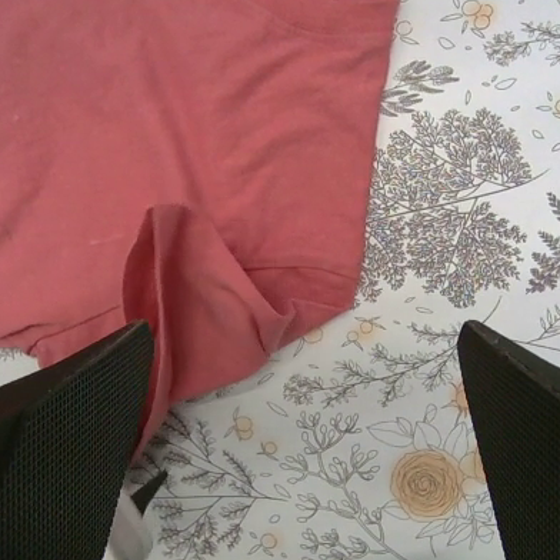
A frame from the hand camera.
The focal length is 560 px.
> Looking at the image, is the coral-red t-shirt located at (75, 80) situated on the gripper's left or right?
Left
> Robot self-check: advance 100 millimeters in gripper direction; still short of the coral-red t-shirt? (Y/N)
Y
